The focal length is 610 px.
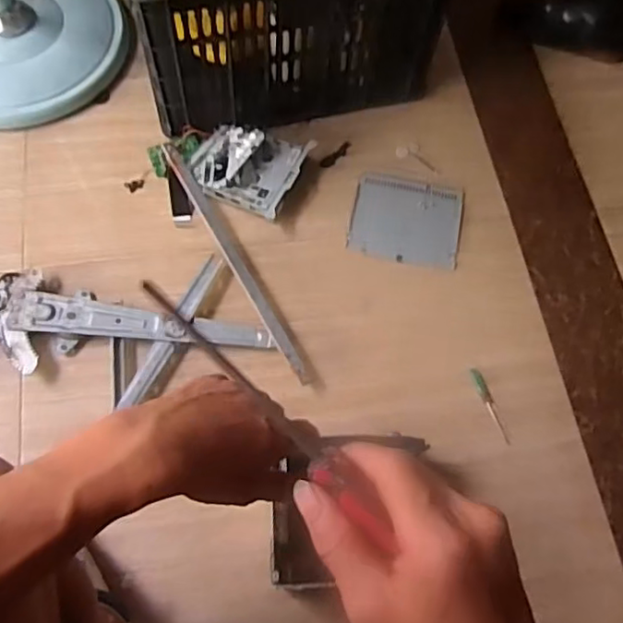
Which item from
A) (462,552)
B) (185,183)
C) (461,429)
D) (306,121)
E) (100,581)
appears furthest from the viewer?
(306,121)

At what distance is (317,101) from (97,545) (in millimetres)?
807

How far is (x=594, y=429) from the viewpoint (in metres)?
0.903

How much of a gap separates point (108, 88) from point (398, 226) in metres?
0.603

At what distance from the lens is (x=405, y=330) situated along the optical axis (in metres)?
0.950

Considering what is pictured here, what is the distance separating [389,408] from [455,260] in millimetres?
284

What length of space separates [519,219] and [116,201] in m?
0.678

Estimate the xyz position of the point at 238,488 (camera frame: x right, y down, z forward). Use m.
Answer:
(-0.047, 0.115, 0.392)

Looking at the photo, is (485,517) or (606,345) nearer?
(485,517)

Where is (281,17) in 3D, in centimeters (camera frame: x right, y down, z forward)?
(-4.6, -43.8, 94.6)

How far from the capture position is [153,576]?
77.8 centimetres

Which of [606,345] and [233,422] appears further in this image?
[606,345]

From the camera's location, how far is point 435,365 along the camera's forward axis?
93.0 cm

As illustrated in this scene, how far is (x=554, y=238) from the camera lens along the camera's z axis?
1.035m

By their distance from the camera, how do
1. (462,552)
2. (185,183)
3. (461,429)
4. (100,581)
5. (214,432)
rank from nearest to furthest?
(462,552) → (214,432) → (100,581) → (461,429) → (185,183)

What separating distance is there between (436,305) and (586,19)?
637mm

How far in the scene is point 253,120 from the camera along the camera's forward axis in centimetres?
109.5

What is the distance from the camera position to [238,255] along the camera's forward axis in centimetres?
97.7

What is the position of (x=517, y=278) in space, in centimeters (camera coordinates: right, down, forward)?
(33.2, -5.3, 100.5)

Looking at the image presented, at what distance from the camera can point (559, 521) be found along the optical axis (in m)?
0.835

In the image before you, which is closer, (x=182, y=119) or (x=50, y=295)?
(x=50, y=295)

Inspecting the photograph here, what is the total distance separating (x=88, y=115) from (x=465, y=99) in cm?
69.4

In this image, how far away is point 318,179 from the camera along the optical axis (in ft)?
3.522
